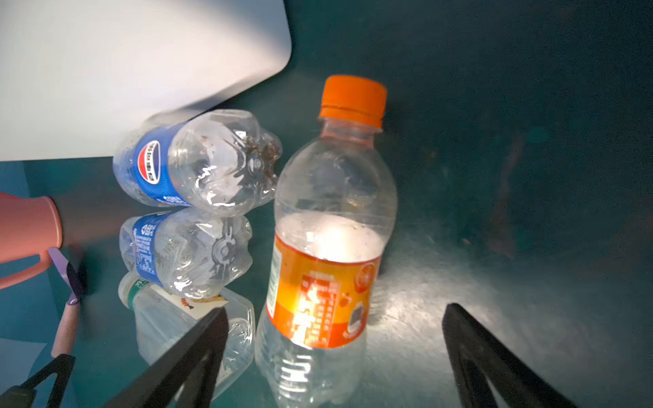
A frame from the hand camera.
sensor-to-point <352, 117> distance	10.1 centimetres
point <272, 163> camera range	15.7 centimetres
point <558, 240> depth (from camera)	10.6 centimetres
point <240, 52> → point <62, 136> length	16.1 centimetres
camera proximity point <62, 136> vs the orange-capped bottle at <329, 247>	The orange-capped bottle at <329, 247>
